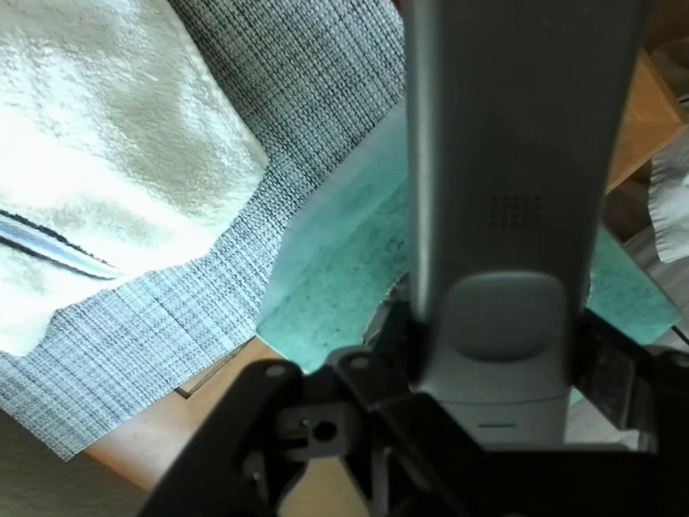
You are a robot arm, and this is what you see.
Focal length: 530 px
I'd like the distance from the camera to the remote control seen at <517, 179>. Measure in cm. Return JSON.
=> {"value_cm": 11.7}
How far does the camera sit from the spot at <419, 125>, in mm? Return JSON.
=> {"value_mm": 114}
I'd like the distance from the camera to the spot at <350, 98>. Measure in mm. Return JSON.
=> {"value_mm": 285}
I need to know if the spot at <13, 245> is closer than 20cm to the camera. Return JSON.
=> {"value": false}
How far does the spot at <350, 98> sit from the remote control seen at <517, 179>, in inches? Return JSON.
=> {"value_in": 7.3}
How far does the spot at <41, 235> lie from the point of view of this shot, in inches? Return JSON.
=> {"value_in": 11.5}
